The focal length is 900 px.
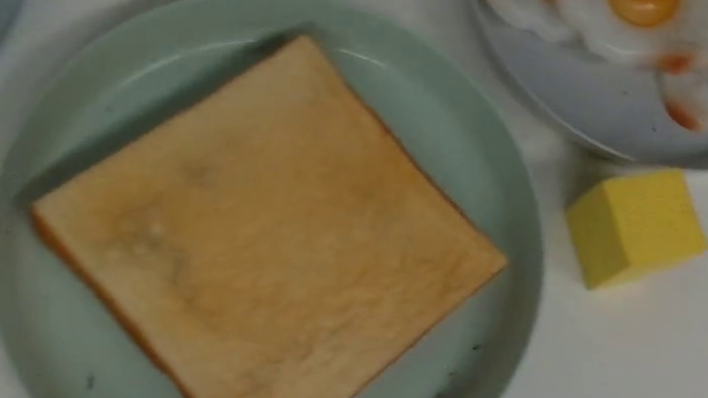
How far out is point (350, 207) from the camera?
317 millimetres

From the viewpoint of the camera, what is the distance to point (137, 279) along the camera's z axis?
295 millimetres

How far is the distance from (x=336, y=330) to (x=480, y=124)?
0.101m

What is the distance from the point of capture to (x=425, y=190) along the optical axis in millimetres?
325

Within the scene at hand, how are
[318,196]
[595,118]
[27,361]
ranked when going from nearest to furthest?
[27,361]
[318,196]
[595,118]

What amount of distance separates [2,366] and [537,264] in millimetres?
182

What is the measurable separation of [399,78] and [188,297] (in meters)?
0.121

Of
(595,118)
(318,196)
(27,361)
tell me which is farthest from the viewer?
(595,118)

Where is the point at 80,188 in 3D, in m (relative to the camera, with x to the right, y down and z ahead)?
(-0.088, -0.003, 0.302)

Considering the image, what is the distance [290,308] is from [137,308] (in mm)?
48

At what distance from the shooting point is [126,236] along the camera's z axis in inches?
11.77

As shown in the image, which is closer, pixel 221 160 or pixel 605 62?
pixel 221 160

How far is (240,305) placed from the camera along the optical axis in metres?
0.298

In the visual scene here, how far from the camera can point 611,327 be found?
34.0 centimetres

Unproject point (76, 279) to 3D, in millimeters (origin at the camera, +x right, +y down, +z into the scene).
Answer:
(-91, 27, 306)

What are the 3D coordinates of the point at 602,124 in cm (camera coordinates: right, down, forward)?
(10.3, -3.1, 36.8)

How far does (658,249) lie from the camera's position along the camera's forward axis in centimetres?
31.6

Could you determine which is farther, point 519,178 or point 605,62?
point 605,62

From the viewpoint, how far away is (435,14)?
14.73 inches

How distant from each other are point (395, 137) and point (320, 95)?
0.036 meters

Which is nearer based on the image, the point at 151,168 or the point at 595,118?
the point at 151,168

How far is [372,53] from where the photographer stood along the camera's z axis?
35.3cm

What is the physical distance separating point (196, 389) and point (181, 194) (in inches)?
2.59
